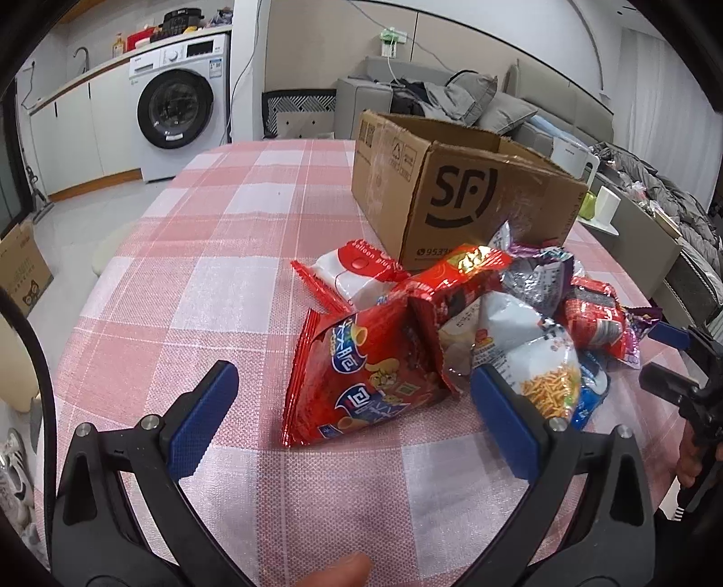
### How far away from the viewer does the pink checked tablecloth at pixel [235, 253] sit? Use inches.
10.6 inches or so.

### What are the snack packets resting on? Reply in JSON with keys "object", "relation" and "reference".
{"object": "snack packets", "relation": "on", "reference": "table with a pink checked cloth"}

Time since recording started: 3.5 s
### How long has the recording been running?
The recording has been running for 3.5 s.

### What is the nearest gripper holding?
The nearest gripper isn't holding anything; its jaws are open.

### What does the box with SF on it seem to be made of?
Brown cardboard

